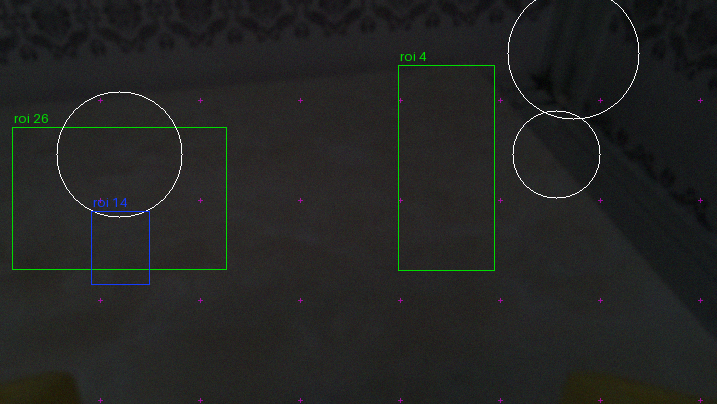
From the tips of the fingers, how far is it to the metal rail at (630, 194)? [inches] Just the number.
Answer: 13.0
